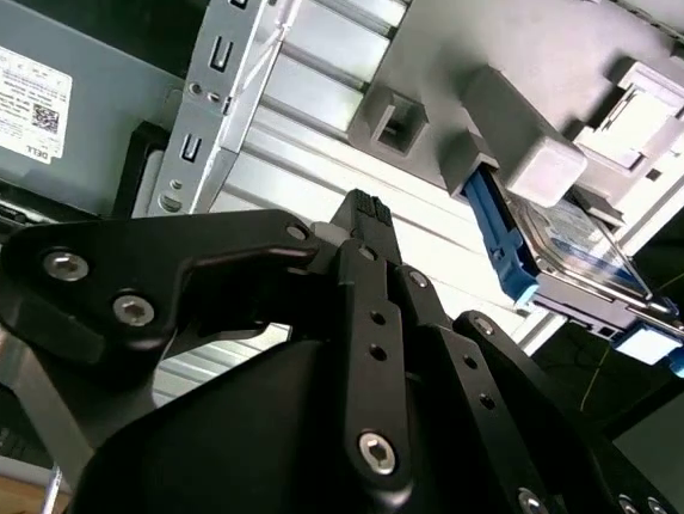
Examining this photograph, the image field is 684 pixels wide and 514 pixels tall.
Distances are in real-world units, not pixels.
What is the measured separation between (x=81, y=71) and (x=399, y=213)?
0.26m

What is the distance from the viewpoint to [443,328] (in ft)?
0.34

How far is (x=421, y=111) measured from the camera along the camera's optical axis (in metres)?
0.31

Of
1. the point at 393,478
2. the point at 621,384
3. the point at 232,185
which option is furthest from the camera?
the point at 621,384

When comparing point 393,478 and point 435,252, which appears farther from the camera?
point 435,252

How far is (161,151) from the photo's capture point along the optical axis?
18.2 centimetres

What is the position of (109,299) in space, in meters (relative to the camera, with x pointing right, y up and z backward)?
(-0.035, -0.006, -0.070)

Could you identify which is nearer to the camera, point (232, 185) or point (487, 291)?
point (232, 185)

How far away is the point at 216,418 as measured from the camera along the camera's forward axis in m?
0.07

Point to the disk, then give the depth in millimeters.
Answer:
(574,250), 267 millimeters

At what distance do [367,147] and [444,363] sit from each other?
0.926 ft

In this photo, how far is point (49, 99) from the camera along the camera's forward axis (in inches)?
7.22

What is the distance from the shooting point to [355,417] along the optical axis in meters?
0.07

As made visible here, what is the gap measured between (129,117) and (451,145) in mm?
235

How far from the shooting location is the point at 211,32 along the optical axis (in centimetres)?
15.5

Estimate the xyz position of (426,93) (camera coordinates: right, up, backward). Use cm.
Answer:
(5.9, 11.4, -33.0)

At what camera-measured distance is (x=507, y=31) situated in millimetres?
306

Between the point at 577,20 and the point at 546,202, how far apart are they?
16.0 cm
